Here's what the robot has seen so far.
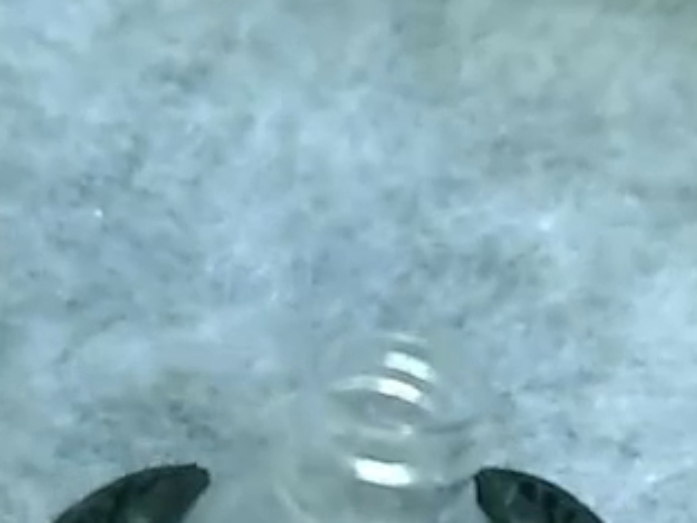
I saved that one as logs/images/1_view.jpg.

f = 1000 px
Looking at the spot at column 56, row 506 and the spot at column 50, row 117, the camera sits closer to the spot at column 50, row 117.
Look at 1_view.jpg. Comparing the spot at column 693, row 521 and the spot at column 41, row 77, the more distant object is the spot at column 693, row 521.
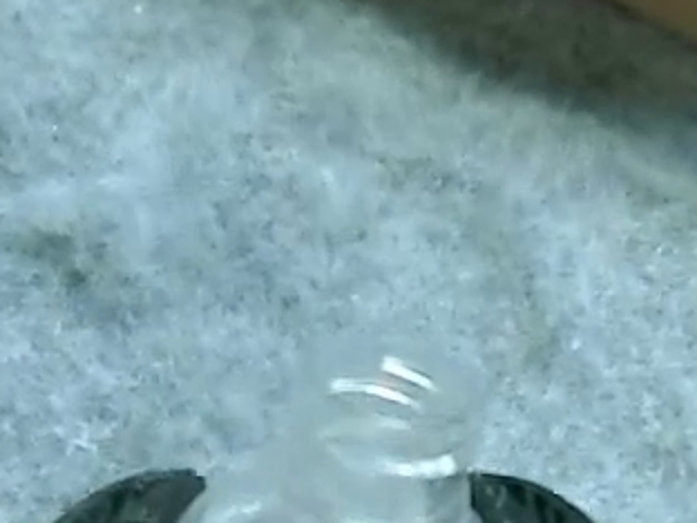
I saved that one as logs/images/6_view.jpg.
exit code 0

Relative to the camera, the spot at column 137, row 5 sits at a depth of 182 mm.
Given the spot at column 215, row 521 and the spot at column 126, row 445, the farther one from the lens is the spot at column 126, row 445.
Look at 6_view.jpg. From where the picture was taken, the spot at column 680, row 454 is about 172 mm away.
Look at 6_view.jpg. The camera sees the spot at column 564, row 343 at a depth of 175 mm.
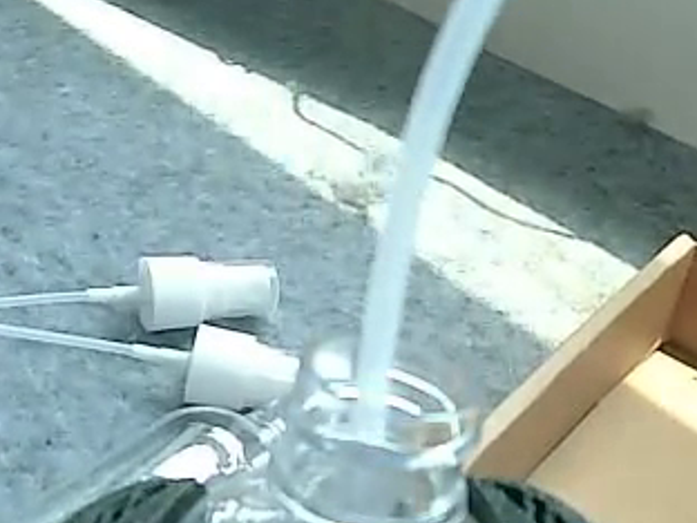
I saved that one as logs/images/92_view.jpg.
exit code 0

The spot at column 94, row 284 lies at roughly 327 mm from the camera.
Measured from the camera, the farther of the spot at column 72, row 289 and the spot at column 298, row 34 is the spot at column 298, row 34.
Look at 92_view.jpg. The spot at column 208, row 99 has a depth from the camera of 444 mm.
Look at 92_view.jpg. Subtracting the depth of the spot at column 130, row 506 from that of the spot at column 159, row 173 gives 281 mm.
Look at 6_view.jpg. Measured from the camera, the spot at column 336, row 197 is 177 mm away.
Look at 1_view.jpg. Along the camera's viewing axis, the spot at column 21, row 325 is 114 mm out.
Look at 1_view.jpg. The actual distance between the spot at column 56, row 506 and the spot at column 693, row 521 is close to 78 mm.
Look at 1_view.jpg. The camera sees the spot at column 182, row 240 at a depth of 108 mm.
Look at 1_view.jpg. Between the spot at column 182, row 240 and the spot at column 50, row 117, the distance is 18 mm.
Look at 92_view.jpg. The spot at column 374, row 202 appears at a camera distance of 394 mm.
